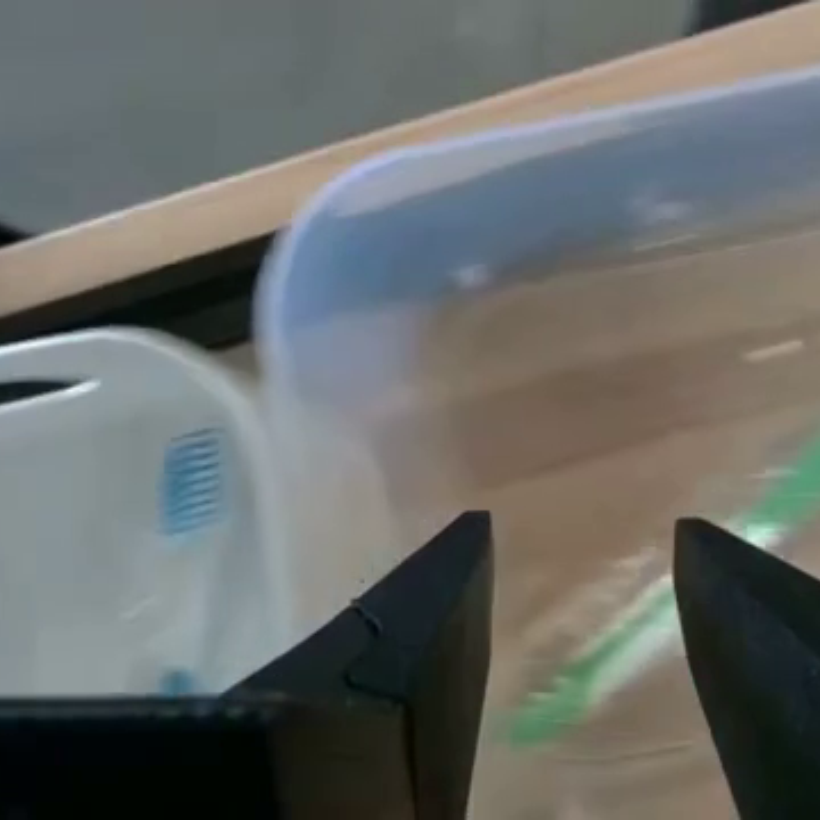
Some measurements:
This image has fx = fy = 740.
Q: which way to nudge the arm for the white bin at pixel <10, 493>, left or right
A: To bring the tool in line with the white bin at pixel <10, 493>, nudge it left.
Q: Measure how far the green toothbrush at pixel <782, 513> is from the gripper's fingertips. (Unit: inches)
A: The separation between the fingertips and the green toothbrush at pixel <782, 513> measures 3.5 in.
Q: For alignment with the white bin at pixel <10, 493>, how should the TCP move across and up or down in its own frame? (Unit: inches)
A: Aligning the claw with the white bin at pixel <10, 493> in the gripper's own frame takes 5.7 in to the left and 1.1 in down.
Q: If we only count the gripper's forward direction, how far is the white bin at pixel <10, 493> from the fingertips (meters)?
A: In the gripper's forward direction, the gap from the tips to the white bin at pixel <10, 493> measures 0.077 m.
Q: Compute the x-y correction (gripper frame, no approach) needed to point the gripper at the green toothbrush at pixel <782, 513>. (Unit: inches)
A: Aligning the claw with the green toothbrush at pixel <782, 513> in the end effector's frame takes 2.2 in to the right and 1.1 in down.
